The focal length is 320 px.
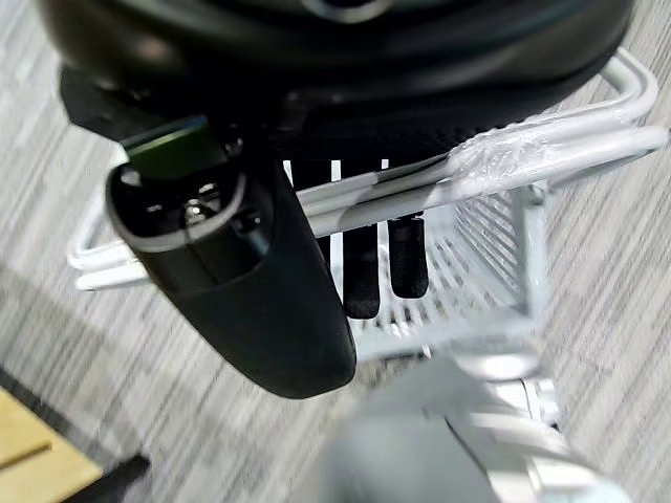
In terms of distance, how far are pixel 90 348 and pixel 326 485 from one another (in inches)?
31.32

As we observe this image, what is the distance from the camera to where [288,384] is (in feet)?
0.249

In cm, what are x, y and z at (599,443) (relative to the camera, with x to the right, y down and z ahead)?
(45.8, 31.5, 53.9)

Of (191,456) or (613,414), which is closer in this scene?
(613,414)

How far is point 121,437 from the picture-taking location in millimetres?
710

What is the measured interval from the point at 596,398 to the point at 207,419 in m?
0.743

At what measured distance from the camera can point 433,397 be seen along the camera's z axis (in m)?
0.232

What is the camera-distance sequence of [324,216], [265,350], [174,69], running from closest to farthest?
[174,69] < [265,350] < [324,216]

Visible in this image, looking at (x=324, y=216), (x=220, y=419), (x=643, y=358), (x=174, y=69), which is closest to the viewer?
(x=174, y=69)

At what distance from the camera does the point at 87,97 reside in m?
0.049

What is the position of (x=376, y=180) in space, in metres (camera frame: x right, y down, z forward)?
(0.013, -0.024, 0.095)

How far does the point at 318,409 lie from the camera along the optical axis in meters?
0.633

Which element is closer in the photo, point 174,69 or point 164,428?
point 174,69

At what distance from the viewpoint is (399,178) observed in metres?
0.093

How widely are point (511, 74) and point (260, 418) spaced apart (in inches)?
28.51

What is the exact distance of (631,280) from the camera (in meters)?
0.552

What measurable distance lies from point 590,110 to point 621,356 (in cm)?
63.7

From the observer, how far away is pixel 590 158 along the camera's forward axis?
105 mm

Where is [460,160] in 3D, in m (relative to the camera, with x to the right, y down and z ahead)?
(0.036, -0.028, 0.089)

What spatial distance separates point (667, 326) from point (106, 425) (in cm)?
113.7

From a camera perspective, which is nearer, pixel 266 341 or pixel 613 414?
pixel 266 341

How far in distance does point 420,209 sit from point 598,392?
67.2 centimetres

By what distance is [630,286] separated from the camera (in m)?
0.552
